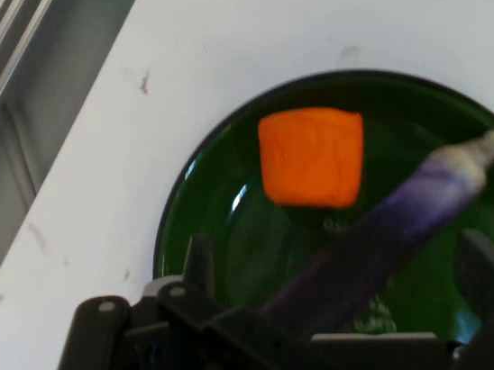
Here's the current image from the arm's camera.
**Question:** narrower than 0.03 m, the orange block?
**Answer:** no

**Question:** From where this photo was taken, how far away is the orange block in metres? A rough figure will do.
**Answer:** 0.29

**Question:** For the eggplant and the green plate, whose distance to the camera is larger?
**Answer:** green plate

